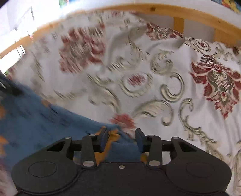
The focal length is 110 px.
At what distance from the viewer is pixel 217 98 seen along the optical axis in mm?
169

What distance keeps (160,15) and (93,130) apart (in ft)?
1.564

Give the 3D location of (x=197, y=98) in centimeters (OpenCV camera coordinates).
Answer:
(14.4, -1.0, 18.3)

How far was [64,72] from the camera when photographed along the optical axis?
24.4 cm

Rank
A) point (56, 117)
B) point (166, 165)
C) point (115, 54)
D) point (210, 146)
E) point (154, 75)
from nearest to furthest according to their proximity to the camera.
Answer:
point (166, 165) < point (210, 146) < point (56, 117) < point (154, 75) < point (115, 54)

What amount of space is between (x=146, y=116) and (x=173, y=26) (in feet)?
1.351

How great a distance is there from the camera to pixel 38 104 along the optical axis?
185 millimetres

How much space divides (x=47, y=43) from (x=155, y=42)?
1.046 feet

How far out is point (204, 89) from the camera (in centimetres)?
18.5

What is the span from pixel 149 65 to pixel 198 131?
0.187 m

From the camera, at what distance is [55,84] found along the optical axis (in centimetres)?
22.5

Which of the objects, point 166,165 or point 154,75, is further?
point 154,75

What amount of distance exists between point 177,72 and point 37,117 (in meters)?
0.300

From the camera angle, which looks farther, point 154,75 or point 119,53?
point 119,53

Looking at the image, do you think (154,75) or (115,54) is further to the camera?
(115,54)

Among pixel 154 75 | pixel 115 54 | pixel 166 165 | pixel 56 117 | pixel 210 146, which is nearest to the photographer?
pixel 166 165

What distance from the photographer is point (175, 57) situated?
0.767 feet

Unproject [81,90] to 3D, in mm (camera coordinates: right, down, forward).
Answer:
(-88, -29, 229)

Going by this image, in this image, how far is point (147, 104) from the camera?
0.637 feet

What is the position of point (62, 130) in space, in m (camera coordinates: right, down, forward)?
(-0.100, 0.044, 0.167)

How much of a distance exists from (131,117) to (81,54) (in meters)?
0.212

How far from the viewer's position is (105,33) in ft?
0.895

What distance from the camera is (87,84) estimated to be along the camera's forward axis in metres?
0.234
